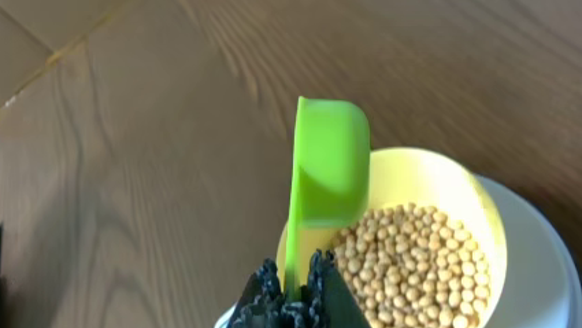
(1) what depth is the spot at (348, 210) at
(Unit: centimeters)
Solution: Estimated at 12.2 centimeters.
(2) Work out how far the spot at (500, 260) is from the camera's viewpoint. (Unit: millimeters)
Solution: The camera is 192 millimeters from the spot at (500, 260).
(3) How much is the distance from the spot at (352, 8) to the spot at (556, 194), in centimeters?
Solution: About 28.9 centimeters apart.
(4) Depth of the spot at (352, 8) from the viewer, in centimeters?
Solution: Roughly 47.6 centimeters.
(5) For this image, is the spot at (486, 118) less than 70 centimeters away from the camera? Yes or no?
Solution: yes
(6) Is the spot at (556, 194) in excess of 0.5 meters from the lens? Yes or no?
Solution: no
